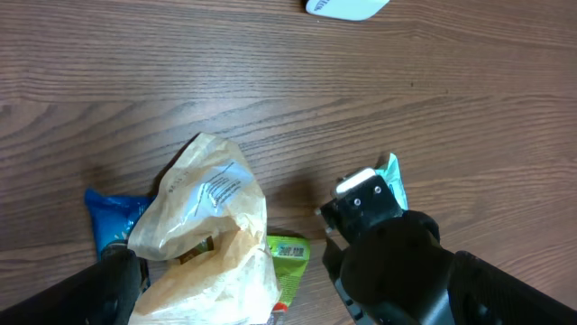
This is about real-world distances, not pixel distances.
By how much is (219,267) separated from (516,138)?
1.735 feet

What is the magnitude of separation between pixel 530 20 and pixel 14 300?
769mm

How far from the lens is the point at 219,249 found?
24.0 centimetres

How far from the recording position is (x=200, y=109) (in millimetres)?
297

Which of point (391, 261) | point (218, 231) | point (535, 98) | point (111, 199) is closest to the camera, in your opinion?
point (391, 261)

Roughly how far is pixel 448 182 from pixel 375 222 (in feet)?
0.863

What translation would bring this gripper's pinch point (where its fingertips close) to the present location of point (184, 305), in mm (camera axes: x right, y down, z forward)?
(-73, 66, 110)

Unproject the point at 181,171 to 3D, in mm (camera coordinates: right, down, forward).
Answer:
(-104, 8, 282)

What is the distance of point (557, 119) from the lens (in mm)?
536

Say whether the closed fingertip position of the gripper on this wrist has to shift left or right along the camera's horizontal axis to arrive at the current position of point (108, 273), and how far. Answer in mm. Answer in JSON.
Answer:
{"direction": "left", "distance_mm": 47}

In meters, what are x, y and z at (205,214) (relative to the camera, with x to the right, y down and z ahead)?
(-0.068, 0.041, 0.236)

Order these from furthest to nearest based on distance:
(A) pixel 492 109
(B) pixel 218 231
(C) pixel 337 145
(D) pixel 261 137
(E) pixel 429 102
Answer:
(A) pixel 492 109 > (E) pixel 429 102 > (C) pixel 337 145 > (D) pixel 261 137 > (B) pixel 218 231

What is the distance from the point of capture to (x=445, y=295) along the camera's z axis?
0.430 ft

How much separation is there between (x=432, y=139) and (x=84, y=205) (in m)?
0.428

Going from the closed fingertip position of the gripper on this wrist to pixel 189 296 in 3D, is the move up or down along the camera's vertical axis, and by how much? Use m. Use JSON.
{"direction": "down", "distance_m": 0.061}

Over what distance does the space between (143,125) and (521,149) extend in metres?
0.585

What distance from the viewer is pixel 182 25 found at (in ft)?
0.936

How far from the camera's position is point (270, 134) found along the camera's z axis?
12.88 inches

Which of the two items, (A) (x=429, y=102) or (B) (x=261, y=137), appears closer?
(B) (x=261, y=137)

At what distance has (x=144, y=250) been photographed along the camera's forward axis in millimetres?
244

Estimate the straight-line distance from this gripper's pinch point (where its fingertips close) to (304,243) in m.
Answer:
0.256

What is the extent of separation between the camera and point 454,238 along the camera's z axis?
45.3 centimetres

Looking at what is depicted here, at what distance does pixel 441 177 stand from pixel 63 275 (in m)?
0.469

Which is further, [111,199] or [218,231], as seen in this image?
[111,199]

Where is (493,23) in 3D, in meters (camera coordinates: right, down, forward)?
(0.318, -0.219, 0.452)

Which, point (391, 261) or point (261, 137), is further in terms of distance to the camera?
point (261, 137)

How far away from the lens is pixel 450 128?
43.2 centimetres
